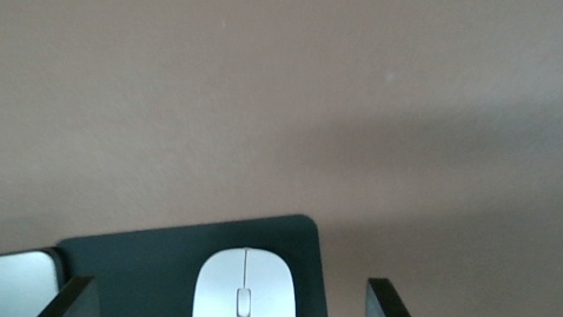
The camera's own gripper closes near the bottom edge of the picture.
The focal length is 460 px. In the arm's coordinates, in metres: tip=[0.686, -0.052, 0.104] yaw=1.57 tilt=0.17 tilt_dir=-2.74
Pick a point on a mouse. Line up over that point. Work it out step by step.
Mouse: pixel (245, 296)
Where the gripper would land: (254, 251)
Gap right in the picture ≈ -0.005 m
Gap up in the picture ≈ -0.024 m
Picture right, in the arm's axes = (cos(yaw), sin(yaw)) = (cos(1.57), sin(1.57)) = (0.001, 1.000)
Picture up, in the arm's axes = (-sin(yaw), cos(yaw)) = (-1.000, 0.001)
Move = gap right · picture right + gap up · picture up = -0.005 · (0.001, 1.000) + (-0.024) · (-1.000, 0.001) = (0.024, -0.005) m
Goal = tip + move = (0.686, -0.052) + (0.024, -0.005) = (0.710, -0.057) m
Length of the move = √(0.024² + (-0.005)²) = 0.025 m
Lined up already (within 0.02 m)? 0.025 ≥ 0.02, so no
